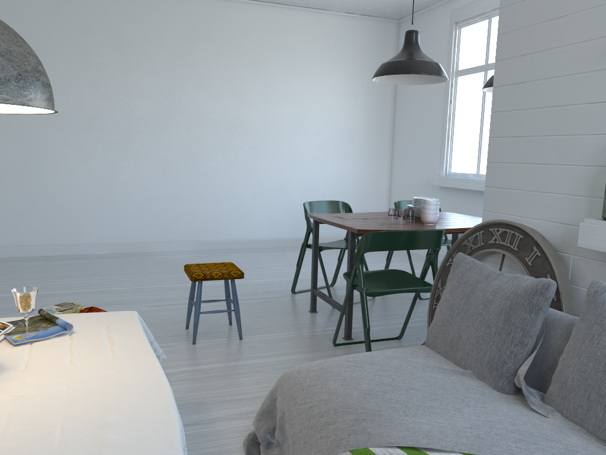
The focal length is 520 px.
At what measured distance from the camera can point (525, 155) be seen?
291 centimetres

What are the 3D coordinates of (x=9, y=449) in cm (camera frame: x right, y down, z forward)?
(-75, 54, 133)

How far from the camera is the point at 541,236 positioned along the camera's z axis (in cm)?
278

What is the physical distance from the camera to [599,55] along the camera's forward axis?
2460 mm

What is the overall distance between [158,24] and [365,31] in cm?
320

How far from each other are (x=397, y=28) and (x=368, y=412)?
25.7 ft

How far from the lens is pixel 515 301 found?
7.25 feet

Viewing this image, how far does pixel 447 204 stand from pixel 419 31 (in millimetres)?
2725

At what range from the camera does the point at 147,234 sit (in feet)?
25.2

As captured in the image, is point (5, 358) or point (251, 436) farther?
point (251, 436)

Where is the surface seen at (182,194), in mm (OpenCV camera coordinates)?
(-1780, -626, 7758)

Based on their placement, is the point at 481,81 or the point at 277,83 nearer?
the point at 481,81

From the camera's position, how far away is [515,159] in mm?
2982

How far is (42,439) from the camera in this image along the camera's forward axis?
138 cm

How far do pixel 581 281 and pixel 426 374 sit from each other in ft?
3.20

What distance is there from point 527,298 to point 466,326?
31 centimetres

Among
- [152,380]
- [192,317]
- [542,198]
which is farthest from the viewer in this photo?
[192,317]

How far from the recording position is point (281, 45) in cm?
793

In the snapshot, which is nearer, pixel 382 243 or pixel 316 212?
pixel 382 243

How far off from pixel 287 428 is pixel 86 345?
91cm

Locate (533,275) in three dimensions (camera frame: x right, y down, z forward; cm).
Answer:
(120, 20, 274)

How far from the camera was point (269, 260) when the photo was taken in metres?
7.34

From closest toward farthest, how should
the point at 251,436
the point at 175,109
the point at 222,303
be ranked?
the point at 251,436, the point at 222,303, the point at 175,109
